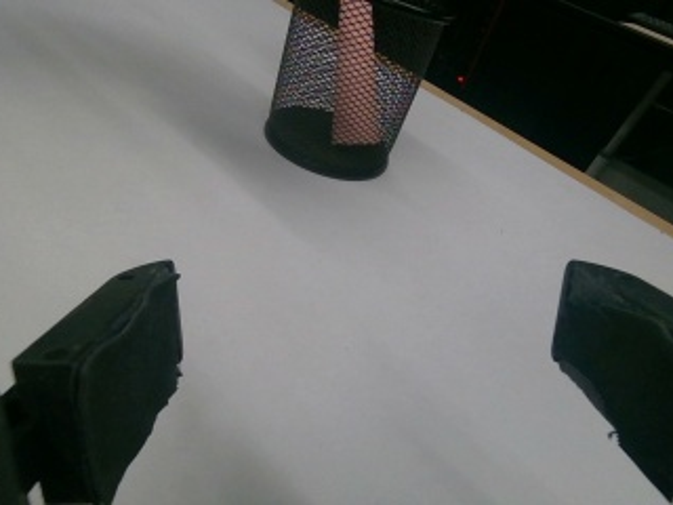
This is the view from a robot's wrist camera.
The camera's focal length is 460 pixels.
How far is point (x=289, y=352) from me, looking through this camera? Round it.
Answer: Close to 17 cm.
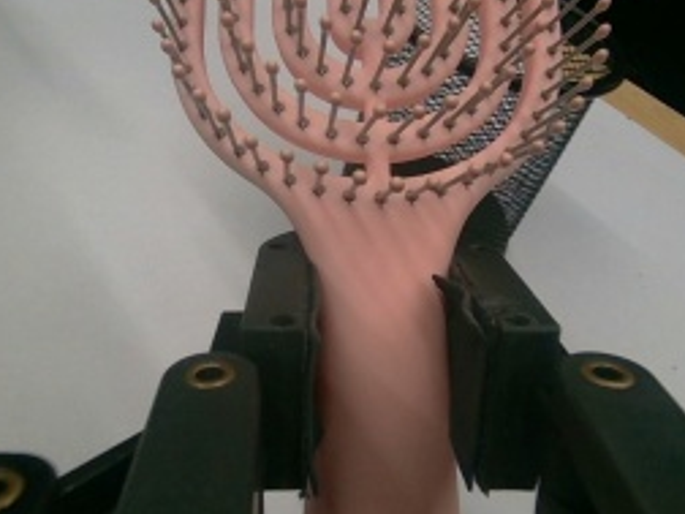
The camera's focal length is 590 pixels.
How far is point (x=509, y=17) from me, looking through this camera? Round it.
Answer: Close to 9 cm.
